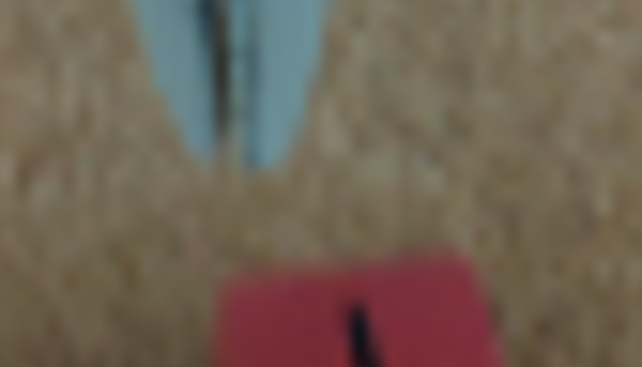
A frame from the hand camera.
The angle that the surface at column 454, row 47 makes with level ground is 0°.
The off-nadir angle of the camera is 35°.
